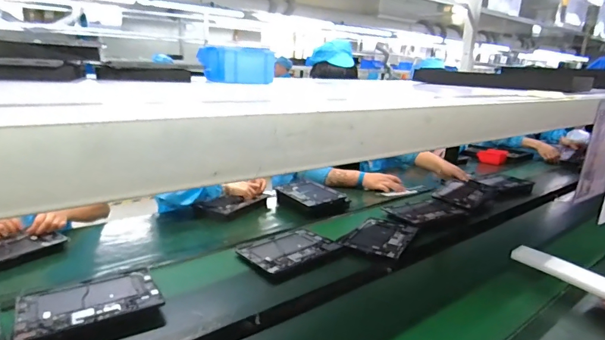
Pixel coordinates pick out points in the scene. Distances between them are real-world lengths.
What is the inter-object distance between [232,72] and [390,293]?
1.917ft

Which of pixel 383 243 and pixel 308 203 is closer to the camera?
pixel 383 243

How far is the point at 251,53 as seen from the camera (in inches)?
29.90

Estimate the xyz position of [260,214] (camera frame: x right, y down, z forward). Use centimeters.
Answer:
(-15.0, 15.8, 142.2)

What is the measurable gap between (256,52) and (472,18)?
1147mm

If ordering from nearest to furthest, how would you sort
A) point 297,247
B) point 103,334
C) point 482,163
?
point 103,334 < point 297,247 < point 482,163

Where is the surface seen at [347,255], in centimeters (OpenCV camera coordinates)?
(12.1, 23.0, 106.9)

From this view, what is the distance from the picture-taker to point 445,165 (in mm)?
1700

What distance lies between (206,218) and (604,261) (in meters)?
1.189

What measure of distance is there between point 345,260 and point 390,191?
0.693 metres

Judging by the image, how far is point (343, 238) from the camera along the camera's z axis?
1.177 metres

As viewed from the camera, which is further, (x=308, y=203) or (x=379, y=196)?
(x=379, y=196)

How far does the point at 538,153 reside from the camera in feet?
7.893

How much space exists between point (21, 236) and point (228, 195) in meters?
0.602

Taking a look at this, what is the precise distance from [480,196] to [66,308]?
1375mm

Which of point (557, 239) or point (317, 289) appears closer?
point (317, 289)

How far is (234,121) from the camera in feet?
0.914

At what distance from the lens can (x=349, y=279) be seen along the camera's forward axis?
952mm

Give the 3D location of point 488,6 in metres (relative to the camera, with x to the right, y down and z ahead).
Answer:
(0.777, -0.684, 1.708)

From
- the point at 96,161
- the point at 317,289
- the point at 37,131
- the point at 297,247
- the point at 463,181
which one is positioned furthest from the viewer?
the point at 463,181

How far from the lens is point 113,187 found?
0.772ft

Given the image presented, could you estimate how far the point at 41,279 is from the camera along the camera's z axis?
1.010 metres

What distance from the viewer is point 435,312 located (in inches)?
32.60
